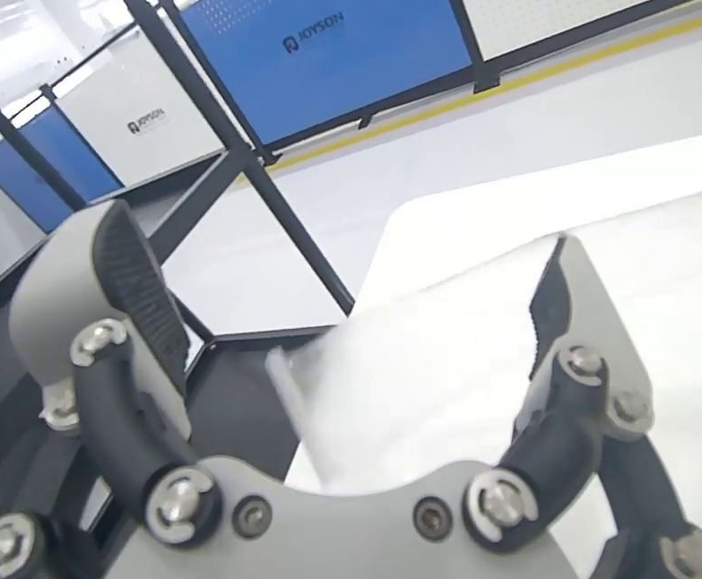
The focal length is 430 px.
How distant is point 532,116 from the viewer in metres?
1.708

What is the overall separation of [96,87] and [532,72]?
2.532m

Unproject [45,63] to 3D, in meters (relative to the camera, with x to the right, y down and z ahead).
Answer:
(-3.335, -2.414, 4.134)

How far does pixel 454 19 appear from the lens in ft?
6.200

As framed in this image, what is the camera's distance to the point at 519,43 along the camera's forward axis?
1.923 metres

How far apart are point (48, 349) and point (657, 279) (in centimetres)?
29.2

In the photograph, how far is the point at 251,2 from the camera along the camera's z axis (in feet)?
6.580

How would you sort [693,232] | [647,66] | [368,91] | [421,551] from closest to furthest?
[421,551] → [693,232] → [647,66] → [368,91]

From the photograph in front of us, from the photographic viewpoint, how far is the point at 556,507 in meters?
0.071

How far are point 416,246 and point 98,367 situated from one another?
1.057ft

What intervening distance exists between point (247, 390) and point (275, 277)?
1028 mm

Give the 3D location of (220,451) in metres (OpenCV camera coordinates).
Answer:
(-0.199, 0.244, 0.687)

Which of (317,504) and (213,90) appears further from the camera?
(213,90)

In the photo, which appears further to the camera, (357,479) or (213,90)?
(213,90)

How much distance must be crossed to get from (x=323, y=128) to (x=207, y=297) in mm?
1283

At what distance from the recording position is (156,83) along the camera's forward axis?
93.03 inches

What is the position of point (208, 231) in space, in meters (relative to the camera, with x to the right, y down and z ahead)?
(-0.815, -0.328, 2.422)

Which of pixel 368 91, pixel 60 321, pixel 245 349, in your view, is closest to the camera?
pixel 60 321

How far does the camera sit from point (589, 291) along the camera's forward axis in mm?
100

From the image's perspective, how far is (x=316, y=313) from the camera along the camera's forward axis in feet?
4.811

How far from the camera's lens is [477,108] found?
1979 millimetres

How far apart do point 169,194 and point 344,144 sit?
2027 millimetres

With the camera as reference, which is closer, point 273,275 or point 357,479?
point 357,479
